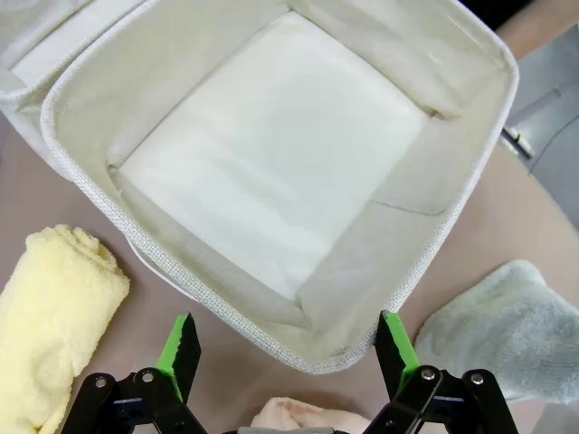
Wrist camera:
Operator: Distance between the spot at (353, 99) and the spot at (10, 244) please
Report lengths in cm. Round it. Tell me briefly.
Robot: approx 36 centimetres
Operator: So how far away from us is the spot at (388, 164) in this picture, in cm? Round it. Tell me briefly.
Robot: It's roughly 30 centimetres from the lens.
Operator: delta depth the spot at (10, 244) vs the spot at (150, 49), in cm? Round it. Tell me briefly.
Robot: The gap is 4 centimetres.
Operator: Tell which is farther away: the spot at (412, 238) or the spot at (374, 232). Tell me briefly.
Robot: It's the spot at (374, 232).
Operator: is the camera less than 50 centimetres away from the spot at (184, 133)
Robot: Yes.
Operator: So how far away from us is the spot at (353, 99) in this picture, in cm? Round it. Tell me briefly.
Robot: The depth is 30 centimetres.
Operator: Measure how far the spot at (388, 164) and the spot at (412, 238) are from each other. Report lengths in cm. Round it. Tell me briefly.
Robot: Straight line: 14 centimetres.
